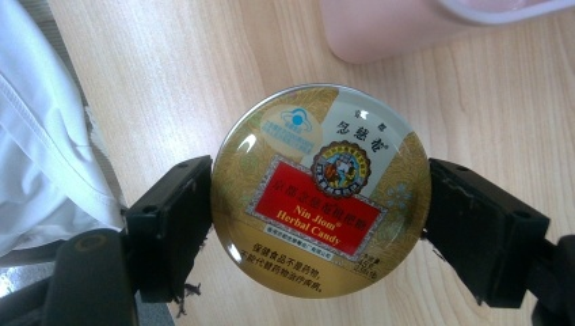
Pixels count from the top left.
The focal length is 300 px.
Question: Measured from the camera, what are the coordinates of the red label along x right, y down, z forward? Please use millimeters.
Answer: (14, 17, 87)

